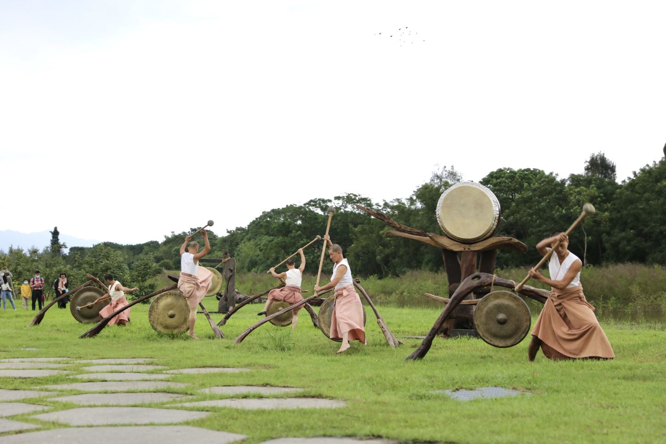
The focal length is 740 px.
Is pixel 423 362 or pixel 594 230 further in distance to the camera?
pixel 594 230

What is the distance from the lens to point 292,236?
54951mm

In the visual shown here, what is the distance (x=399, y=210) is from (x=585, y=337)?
147ft

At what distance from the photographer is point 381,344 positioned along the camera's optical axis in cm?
1228

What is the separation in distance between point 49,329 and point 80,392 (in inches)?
422

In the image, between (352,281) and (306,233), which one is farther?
(306,233)

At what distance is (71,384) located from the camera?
754 cm

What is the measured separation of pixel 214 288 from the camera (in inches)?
927

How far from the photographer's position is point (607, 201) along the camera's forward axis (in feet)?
137

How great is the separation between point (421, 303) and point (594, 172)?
29817mm

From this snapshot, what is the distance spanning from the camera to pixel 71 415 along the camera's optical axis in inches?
214

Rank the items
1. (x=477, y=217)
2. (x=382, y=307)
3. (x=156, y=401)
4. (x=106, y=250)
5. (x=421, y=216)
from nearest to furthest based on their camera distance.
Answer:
(x=156, y=401), (x=477, y=217), (x=382, y=307), (x=106, y=250), (x=421, y=216)

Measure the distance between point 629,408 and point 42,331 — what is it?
13452mm

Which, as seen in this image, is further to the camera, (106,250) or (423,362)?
(106,250)

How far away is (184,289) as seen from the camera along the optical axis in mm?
13710

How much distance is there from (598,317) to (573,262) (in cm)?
1423

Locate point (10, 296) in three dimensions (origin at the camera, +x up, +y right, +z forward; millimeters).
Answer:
(-2737, -11799, 27088)

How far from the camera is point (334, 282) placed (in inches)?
437

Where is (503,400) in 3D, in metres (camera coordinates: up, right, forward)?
(-1.50, 1.43, 6.25)

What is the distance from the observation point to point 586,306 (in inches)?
381

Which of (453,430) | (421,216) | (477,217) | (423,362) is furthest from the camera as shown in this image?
(421,216)

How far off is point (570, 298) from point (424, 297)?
23932 mm

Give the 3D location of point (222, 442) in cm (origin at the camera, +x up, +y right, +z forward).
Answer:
(-133, -67, 447)
